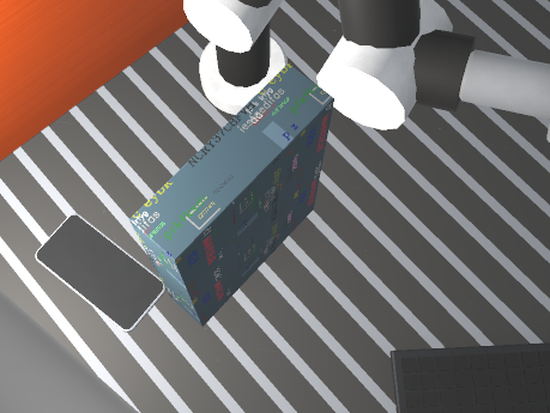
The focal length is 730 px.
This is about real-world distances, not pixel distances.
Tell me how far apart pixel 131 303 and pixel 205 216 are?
0.293m

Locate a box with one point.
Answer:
(239, 195)

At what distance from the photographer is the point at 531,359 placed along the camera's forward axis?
0.820m

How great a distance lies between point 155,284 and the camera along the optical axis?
0.851 meters

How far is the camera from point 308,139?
654 millimetres

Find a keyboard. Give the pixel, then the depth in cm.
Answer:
(535, 405), 80.3 cm

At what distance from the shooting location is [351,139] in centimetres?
92.7

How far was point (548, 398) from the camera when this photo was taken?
0.806 meters

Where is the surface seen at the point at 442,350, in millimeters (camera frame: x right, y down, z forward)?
(187, 161, 825)

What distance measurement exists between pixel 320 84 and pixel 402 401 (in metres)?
0.370

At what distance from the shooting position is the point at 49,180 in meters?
0.903

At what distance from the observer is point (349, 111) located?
666 millimetres

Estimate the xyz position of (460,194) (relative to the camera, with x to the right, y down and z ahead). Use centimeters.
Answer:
(22.6, -1.5, 90.4)

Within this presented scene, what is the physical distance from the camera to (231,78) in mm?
897

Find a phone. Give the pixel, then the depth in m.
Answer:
(101,272), 0.855 m
